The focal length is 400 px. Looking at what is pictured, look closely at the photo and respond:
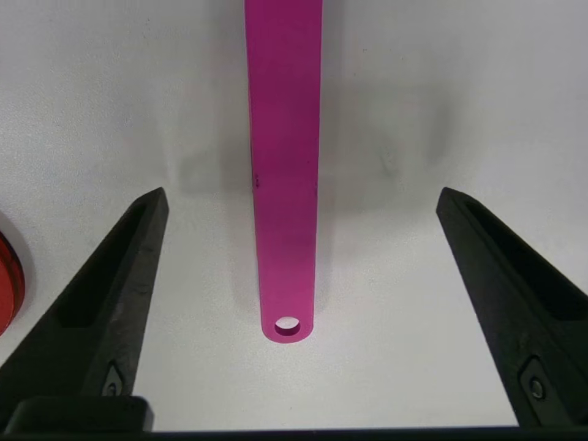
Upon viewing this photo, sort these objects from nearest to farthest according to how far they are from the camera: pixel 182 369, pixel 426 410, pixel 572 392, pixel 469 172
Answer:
pixel 572 392, pixel 469 172, pixel 182 369, pixel 426 410

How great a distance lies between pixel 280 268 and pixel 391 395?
0.097 m

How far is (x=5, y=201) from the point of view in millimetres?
127

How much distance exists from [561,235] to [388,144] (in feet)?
0.261

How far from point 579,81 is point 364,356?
127 millimetres

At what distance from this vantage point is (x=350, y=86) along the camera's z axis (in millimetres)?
120

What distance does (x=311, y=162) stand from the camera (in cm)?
12.0

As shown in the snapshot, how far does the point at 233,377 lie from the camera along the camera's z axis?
174 millimetres

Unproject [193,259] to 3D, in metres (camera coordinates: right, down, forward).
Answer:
(-0.037, 0.014, 0.144)

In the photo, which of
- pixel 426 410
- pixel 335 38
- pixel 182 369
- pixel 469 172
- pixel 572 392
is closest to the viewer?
pixel 572 392

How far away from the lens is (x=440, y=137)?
0.427 ft

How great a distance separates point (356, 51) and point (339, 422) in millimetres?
168

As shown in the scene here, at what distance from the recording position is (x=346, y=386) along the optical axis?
182 mm

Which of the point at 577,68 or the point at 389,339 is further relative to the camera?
the point at 389,339

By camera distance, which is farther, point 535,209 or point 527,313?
point 535,209

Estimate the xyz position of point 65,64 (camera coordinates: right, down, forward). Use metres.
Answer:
(-0.066, -0.045, 0.110)

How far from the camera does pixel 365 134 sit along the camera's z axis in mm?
127

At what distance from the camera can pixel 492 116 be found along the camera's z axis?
0.128 metres

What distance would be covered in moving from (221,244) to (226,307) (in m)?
0.029

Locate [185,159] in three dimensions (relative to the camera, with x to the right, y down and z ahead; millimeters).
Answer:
(-35, -20, 126)

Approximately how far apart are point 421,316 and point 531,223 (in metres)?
0.055

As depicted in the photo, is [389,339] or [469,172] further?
[389,339]

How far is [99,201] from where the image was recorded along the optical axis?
13.0 centimetres
